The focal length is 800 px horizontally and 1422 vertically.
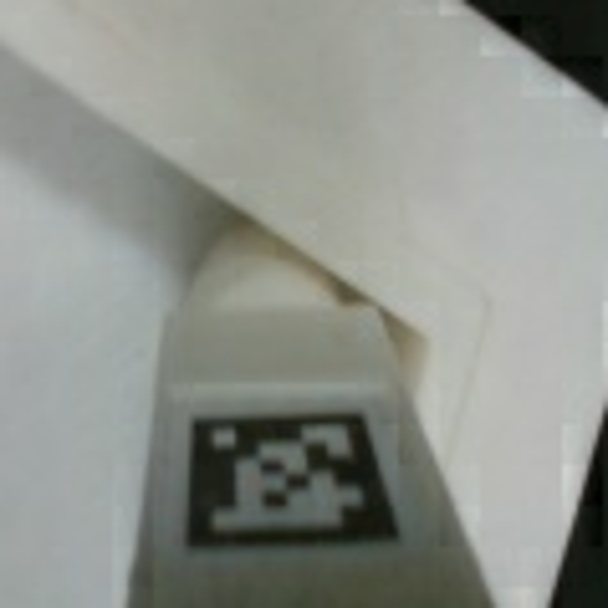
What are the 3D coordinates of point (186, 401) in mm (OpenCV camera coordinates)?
(-14, 6, 92)

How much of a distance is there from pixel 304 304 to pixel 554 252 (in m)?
0.037

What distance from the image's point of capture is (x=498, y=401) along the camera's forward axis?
0.125m

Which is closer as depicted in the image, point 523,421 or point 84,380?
point 523,421

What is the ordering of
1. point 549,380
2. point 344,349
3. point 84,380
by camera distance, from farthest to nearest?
point 84,380 > point 549,380 > point 344,349

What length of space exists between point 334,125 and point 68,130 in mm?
51

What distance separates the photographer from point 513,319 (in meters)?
0.123

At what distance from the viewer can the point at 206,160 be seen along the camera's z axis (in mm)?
116

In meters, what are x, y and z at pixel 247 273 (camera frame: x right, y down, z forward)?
(-0.009, -0.003, 0.124)

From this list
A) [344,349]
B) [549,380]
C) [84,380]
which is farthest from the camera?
[84,380]

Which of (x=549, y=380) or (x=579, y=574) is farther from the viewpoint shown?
(x=579, y=574)

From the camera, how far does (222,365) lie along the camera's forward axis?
0.099 metres

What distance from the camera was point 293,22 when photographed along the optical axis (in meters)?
0.114

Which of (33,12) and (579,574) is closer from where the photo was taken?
(33,12)

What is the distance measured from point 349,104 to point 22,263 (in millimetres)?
63

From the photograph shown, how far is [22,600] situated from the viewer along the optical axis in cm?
15.1

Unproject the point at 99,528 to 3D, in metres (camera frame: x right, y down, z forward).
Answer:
(-0.039, 0.024, 0.150)

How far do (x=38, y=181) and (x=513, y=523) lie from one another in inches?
3.39

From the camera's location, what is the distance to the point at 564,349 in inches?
4.90

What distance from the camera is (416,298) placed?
12.1 centimetres

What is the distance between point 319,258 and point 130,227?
0.041 metres

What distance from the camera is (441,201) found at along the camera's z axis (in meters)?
0.120
